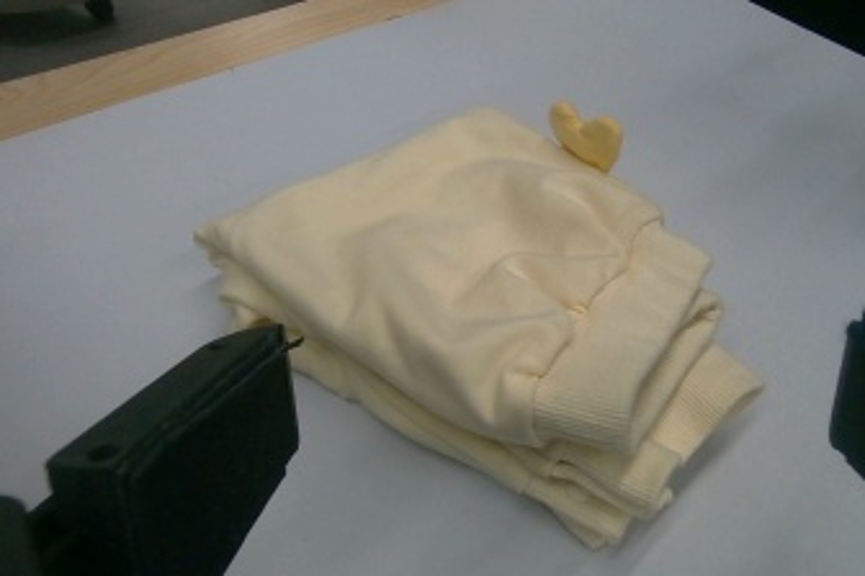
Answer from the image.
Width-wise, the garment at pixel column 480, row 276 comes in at 19.7 centimeters.
